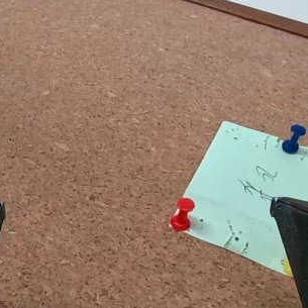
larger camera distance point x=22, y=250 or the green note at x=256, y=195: The green note at x=256, y=195
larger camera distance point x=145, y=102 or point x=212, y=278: Point x=145, y=102
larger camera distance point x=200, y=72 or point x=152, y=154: Point x=200, y=72
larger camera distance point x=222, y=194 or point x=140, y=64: Point x=140, y=64
